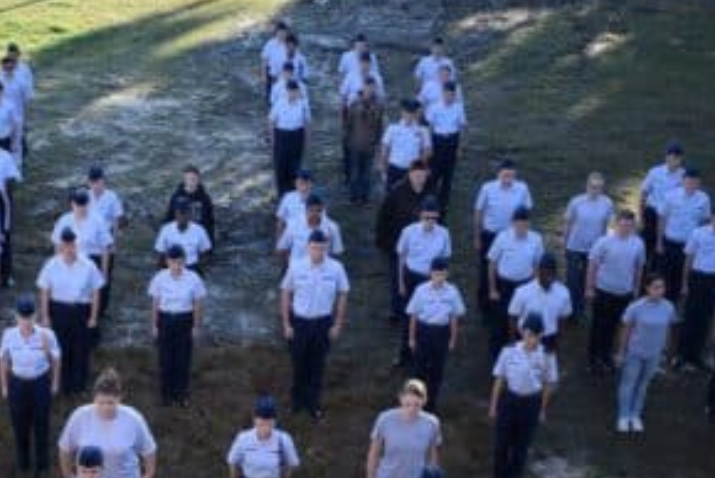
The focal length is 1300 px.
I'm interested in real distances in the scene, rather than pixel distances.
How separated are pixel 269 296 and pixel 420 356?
3.47 meters

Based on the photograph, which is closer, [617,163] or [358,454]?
[358,454]

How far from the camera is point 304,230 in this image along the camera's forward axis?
12.5 meters

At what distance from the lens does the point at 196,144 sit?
748 inches

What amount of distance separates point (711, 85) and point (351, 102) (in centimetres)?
886

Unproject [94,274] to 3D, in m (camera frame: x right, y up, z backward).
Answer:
(-2.32, -0.31, -11.31)

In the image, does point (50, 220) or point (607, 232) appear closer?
point (607, 232)

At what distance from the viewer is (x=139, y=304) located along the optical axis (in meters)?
14.4

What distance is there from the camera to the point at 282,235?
42.7 ft

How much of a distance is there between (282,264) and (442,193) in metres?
2.63

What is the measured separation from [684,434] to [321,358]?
3478 millimetres

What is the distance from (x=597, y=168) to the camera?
61.8ft

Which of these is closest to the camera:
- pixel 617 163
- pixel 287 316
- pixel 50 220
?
pixel 287 316

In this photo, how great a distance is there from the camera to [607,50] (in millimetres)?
24492

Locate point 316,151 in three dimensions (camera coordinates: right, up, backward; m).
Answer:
(-0.61, 1.26, -19.12)

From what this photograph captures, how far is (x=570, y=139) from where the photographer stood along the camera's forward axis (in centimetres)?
1992

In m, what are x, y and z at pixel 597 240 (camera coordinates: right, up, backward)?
(2.34, -0.03, -13.33)

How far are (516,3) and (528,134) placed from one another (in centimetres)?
759

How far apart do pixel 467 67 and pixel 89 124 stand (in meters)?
7.10

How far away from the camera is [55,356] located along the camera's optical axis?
10241mm

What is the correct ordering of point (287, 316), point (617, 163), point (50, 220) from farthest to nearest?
point (617, 163) → point (50, 220) → point (287, 316)

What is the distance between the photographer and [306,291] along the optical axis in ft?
37.9
